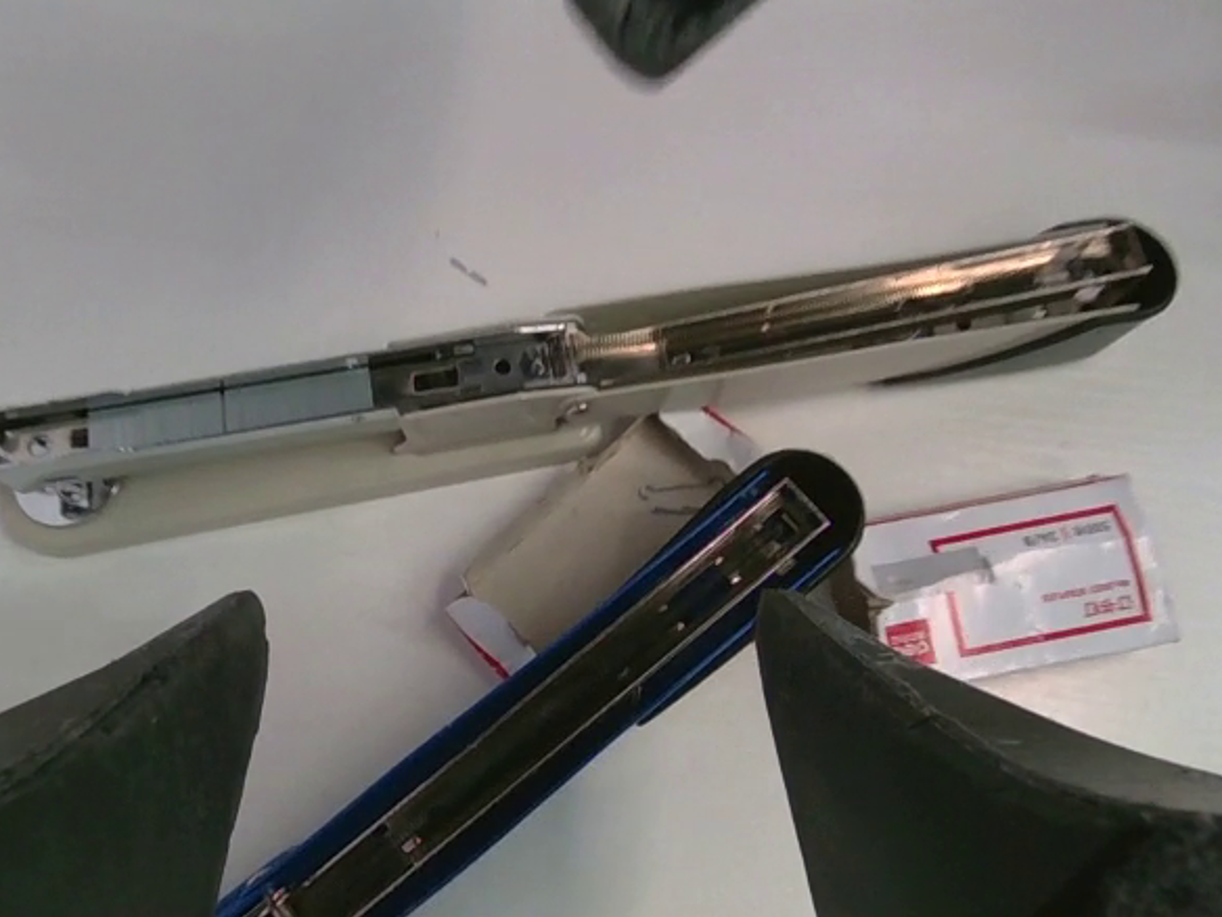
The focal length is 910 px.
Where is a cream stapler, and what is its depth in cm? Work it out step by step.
Pixel: (143, 465)
Edges: (0, 488), (1174, 286)
Span in the image = √((1174 − 0)² + (488 − 286)²) = 1191 px
True span ≈ 27.9 cm
Depth = focal length × true span ÷ span in the image = 910 × 27.9 ÷ 1191 = 21.3 cm
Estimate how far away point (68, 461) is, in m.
0.20
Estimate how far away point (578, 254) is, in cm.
24.6
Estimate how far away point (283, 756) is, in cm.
20.8
